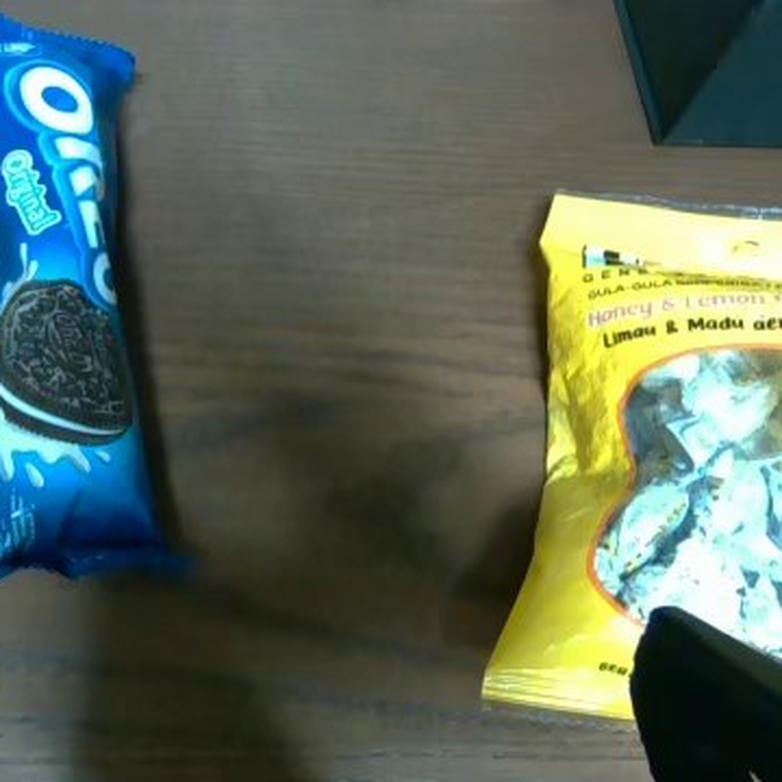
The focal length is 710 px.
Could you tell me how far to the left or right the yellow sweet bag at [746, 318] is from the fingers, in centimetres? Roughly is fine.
Estimate: 11 centimetres right.
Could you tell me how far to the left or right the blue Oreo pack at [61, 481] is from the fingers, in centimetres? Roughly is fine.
Estimate: 6 centimetres left.
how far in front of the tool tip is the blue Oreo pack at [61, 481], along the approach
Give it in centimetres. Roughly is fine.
It's 7 centimetres.
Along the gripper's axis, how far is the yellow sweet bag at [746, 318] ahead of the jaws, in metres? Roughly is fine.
About 0.10 metres, forward only.
